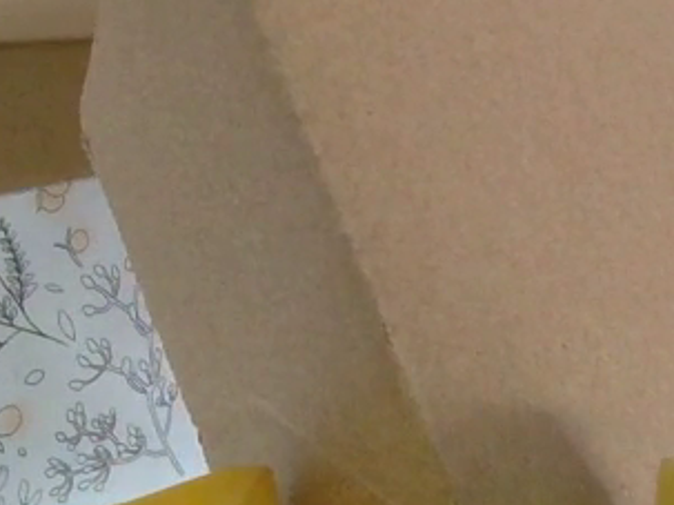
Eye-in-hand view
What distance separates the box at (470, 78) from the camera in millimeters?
approx. 107 millimetres
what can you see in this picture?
a close-up of brown cardboard flaps with clear tape on them, next to a white surface printed with plant line drawings, with yellow gripper tips at the bottom edge.
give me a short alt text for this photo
close-up of cardboard flaps and botanical print
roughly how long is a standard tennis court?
about 24 metres
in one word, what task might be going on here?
unboxing
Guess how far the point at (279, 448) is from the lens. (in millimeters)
approx. 102 millimetres
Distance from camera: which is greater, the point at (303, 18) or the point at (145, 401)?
the point at (145, 401)
